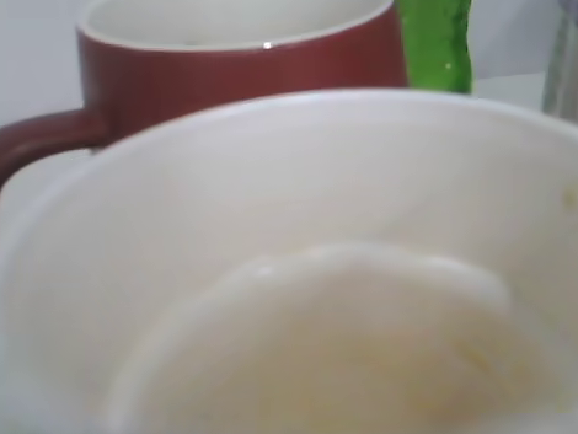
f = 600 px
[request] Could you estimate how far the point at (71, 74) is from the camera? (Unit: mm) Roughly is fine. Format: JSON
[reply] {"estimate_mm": 323}
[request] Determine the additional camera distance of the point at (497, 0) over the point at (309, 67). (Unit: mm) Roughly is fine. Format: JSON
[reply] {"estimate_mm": 207}
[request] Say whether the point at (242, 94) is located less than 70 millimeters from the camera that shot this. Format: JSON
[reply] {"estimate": false}
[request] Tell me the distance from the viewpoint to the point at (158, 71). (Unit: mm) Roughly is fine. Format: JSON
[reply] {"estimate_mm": 123}
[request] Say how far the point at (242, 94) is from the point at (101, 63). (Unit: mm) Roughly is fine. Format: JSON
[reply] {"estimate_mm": 34}
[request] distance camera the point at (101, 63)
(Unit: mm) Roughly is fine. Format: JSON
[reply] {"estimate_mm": 132}
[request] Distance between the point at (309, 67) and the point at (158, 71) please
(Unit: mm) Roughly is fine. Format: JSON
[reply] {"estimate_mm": 30}
